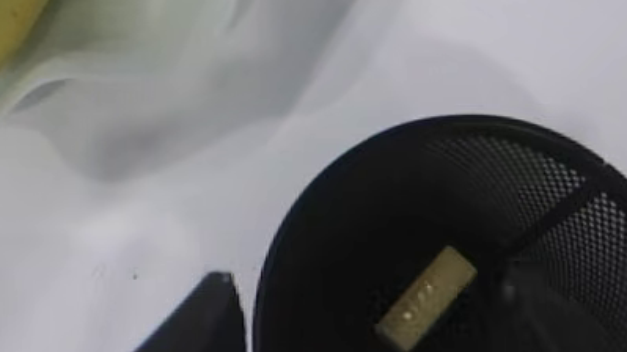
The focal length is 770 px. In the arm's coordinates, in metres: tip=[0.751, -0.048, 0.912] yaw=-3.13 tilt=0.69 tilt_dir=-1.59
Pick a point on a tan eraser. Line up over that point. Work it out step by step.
Tan eraser: at (426, 299)
Spot straight below the gripper: (347, 313)
Offset right in the image ≈ 0.023 m
Offset up in the image ≈ 0.004 m
Image right, in the arm's axes = (cos(yaw), sin(yaw)) = (cos(-3.13), sin(-3.13)) = (-1.000, -0.012)
Image up, in the arm's axes = (-sin(yaw), cos(yaw)) = (0.012, -1.000)
Move = offset right * image right + offset up * image up = 0.023 * (-1.000, -0.012) + 0.004 * (0.012, -1.000) = (-0.023, -0.004) m
New position = tip + move = (0.751, -0.048) + (-0.023, -0.004) = (0.728, -0.052) m
Length of the move = sqrt((-0.023)^2 + (-0.004)^2) = 0.023 m
Lined up to begin with (within 0.02 m)? 0.023 >= 0.02, so no
